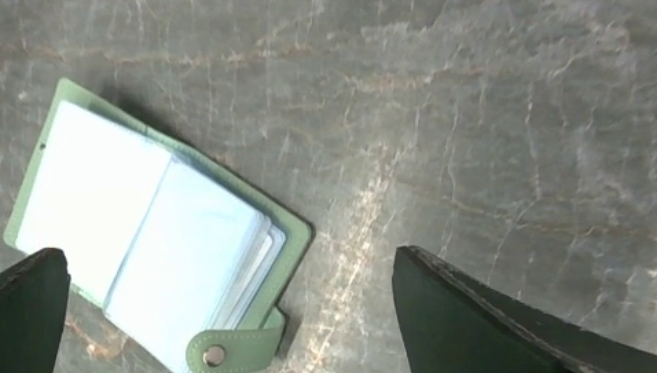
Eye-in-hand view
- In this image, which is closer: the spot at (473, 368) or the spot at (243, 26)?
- The spot at (473, 368).
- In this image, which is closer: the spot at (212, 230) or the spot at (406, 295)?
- The spot at (406, 295).
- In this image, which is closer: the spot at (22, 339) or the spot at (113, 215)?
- The spot at (22, 339).
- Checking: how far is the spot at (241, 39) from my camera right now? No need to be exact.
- 28 centimetres.
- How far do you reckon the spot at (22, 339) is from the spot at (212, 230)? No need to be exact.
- 16 centimetres.
